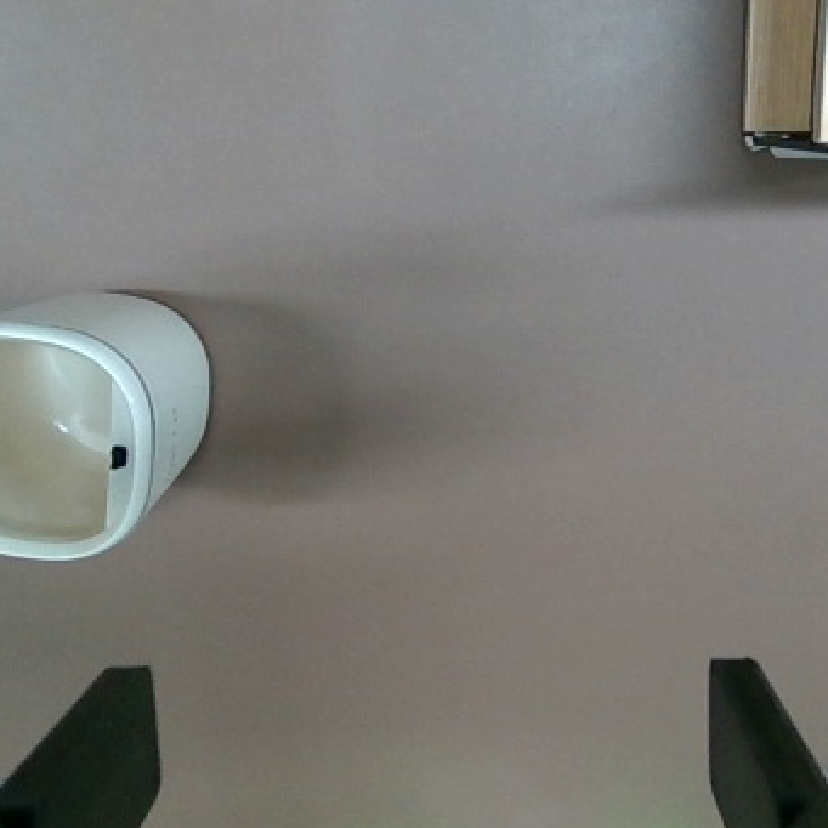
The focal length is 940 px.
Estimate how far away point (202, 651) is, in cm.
66.8
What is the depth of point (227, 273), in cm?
60.9
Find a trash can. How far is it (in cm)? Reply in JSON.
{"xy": [40, 428], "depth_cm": 59.3}
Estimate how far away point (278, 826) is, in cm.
69.8
